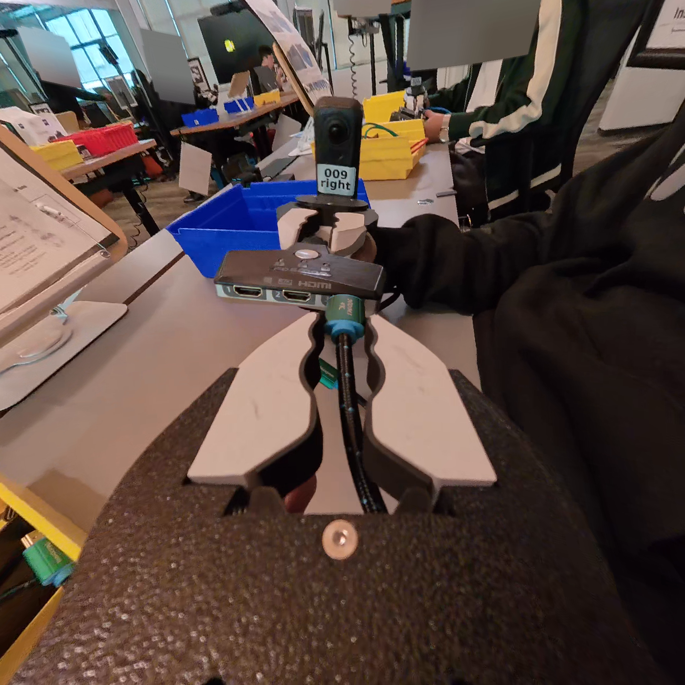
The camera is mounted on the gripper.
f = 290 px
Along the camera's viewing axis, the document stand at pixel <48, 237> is forty centimetres out.
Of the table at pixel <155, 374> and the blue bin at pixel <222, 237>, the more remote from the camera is the blue bin.
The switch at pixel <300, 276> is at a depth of sixteen centimetres.
